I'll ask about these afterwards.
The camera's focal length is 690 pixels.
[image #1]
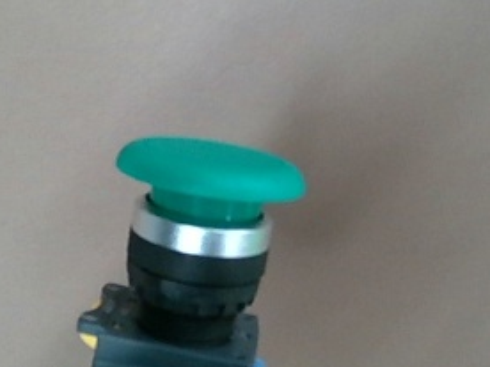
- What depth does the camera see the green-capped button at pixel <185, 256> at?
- approximately 13.8cm
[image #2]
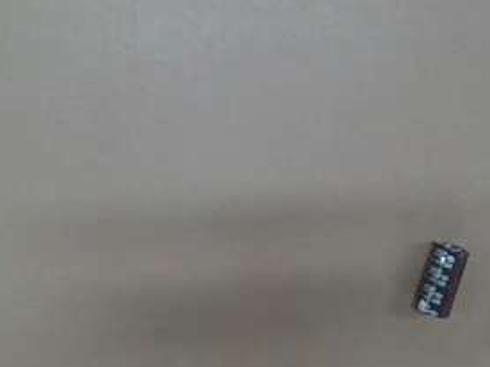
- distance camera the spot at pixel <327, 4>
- approximately 58.4cm
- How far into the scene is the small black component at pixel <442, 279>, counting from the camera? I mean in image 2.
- approximately 59.7cm
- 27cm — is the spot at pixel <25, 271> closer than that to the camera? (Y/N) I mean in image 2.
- N
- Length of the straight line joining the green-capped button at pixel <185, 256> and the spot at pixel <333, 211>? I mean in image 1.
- approximately 19.3cm
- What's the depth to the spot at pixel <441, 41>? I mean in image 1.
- approximately 30.0cm
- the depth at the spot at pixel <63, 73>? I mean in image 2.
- approximately 58.6cm
